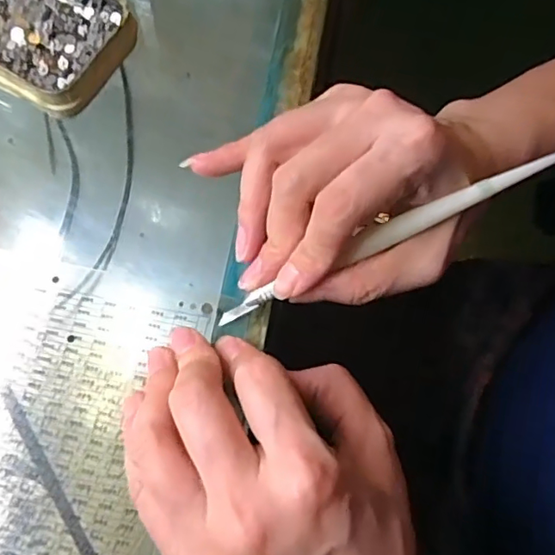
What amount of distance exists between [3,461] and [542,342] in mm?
347

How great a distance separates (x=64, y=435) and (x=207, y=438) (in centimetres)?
7.3

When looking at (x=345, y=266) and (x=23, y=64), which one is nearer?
(x=345, y=266)

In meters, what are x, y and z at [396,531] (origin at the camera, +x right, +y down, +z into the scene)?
(0.042, 0.089, 0.192)

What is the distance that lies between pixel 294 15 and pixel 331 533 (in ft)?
0.794

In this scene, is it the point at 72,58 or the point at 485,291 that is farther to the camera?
the point at 485,291

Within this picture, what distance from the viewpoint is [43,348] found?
0.753 feet

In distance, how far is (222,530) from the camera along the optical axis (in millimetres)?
173

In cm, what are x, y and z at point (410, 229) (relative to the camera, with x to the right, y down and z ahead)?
(5.4, -1.9, 22.5)

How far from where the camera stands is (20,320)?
0.764 feet

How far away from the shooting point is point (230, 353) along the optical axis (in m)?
0.222

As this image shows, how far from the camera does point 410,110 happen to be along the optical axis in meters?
0.210

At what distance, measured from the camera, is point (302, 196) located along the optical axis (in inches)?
8.44

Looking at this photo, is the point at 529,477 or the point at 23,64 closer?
the point at 23,64

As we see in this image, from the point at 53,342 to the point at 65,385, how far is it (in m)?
0.019

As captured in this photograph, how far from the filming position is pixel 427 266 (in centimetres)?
23.1

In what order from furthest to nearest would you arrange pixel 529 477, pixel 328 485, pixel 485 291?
pixel 485 291 > pixel 529 477 > pixel 328 485

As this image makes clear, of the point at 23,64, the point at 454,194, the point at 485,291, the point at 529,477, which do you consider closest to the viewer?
the point at 454,194

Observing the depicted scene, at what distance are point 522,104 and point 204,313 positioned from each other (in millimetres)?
189

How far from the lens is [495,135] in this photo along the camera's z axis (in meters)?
0.264

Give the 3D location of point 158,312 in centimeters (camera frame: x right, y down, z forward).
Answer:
(-4.9, 1.5, 23.5)

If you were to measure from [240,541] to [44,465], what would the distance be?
91 millimetres

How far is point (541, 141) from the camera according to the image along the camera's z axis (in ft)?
0.880
